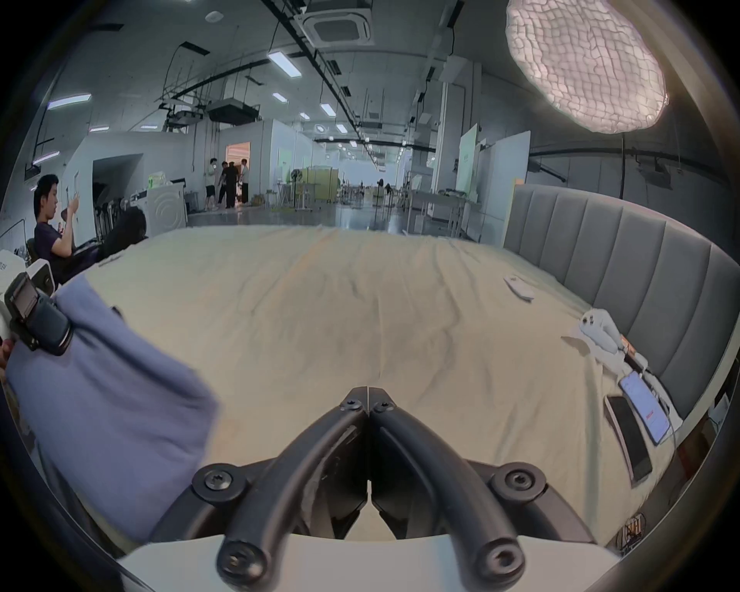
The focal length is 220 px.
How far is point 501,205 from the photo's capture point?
8.254 feet

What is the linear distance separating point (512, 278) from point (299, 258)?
2.055ft

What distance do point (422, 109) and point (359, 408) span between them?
7761 millimetres

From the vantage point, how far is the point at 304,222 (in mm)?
3956

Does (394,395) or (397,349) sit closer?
(394,395)

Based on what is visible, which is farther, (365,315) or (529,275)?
(529,275)

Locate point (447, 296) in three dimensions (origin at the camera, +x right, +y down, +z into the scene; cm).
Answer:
(16.1, -0.1, 44.2)

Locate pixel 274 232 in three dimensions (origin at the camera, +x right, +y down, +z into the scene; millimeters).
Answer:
(-394, -263, 828)

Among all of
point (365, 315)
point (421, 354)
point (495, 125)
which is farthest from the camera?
point (495, 125)

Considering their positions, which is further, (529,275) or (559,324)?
(529,275)

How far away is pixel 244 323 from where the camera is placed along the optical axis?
296 millimetres

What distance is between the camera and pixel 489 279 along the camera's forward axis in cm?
55.9

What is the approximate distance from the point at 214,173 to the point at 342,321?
26.606 feet

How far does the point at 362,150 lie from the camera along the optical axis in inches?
233.75

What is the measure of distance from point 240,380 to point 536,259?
1.01 metres

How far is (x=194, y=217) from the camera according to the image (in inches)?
184.46

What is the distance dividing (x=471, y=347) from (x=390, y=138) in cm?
771.9

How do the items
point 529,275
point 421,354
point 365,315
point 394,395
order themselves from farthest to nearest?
1. point 529,275
2. point 365,315
3. point 421,354
4. point 394,395

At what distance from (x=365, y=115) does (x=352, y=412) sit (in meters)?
8.22

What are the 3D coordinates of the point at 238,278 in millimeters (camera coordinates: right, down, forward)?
(-288, -39, 424)

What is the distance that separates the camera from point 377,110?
5.52 meters

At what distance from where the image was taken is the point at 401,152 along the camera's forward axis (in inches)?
228.54

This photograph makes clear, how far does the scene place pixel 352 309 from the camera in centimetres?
36.5
